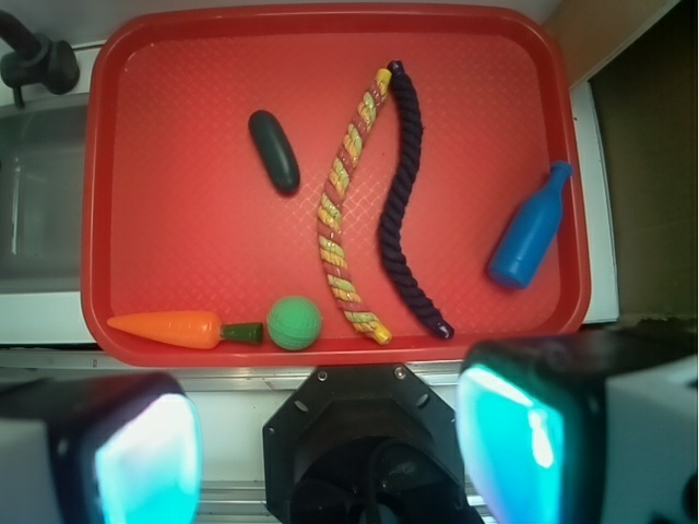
depth of pixel 446,153: 30.2 cm
lens-to-pixel 80,214 distance: 29.9 cm
pixel 272,409 distance from viewpoint: 28.8 cm
estimated 3D distance, pixel 446,153 to pixel 37,225: 36.1 cm
camera depth of pixel 37,225: 29.8 cm
spatial distance pixel 272,409 to pixel 80,85: 33.6 cm
viewer distance to pixel 80,85: 30.8 cm
